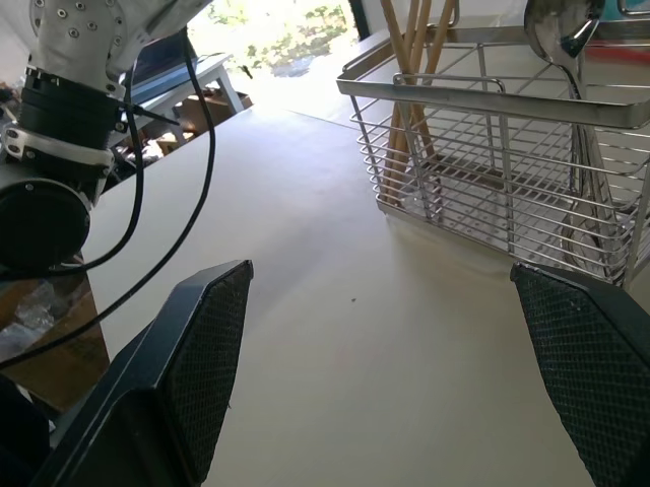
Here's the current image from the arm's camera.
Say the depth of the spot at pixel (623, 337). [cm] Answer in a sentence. The scene depth at the spot at pixel (623, 337) is 6.3cm.
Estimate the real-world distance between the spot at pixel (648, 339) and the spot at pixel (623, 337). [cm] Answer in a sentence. The actual distance between the spot at pixel (648, 339) and the spot at pixel (623, 337) is close to 0.3cm.
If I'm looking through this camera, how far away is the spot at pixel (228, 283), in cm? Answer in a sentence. The z-distance from the camera to the spot at pixel (228, 283) is 8.2cm.
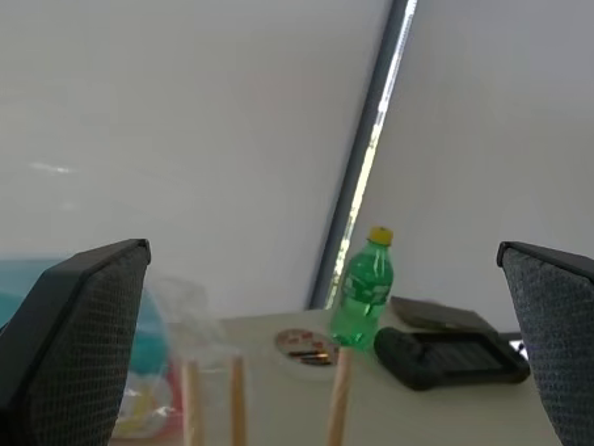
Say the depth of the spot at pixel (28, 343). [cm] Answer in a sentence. The scene depth at the spot at pixel (28, 343) is 6.4cm.
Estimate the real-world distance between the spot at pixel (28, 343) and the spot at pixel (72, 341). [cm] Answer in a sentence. The actual distance between the spot at pixel (28, 343) and the spot at pixel (72, 341) is close to 0.6cm.
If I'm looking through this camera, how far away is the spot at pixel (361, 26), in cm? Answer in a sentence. The z-distance from the camera to the spot at pixel (361, 26) is 89.7cm.
